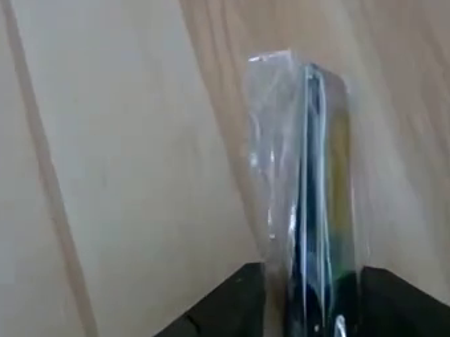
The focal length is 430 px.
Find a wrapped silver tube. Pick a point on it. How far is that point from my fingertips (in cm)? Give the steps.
Where the fingertips would meet: pixel (311, 280), depth ~ 10.9 cm
Wrapped silver tube: pixel (309, 204), depth ~ 9.4 cm
Forward = object depth - fingertip depth = 9.4 - 10.9 = -1.5 cm
Right of the fingertips ~ -0.2 cm
Down from the fingertips ~ -1.9 cm
Distance = sqrt(forward**2 + right**2 + down**2) = sqrt((-1.5)**2 + (-0.2)**2 + (-1.9)**2) = 2.4 cm
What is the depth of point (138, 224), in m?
0.09
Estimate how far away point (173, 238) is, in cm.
9.1
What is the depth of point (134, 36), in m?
0.09
